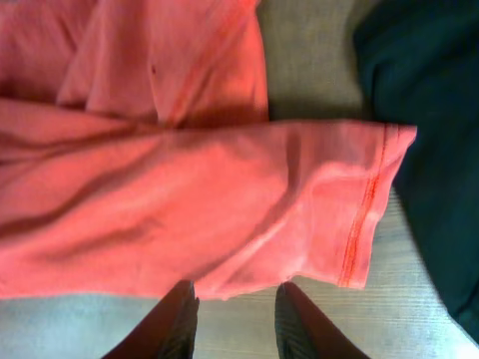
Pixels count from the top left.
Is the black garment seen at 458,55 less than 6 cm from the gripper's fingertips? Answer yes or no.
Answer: no
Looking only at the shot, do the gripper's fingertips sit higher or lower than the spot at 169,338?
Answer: The gripper's fingertips are higher in the shot.
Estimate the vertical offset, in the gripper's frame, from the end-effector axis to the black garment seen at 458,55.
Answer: Move the gripper 0.061 m up.
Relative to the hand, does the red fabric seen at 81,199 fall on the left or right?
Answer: Pretty sure it's left.
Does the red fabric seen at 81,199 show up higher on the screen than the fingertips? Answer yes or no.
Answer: Yes.
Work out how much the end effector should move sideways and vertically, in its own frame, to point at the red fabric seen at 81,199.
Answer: Shift 0.108 m left and 0.036 m down.
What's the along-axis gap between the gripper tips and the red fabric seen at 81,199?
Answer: About 0.126 m.
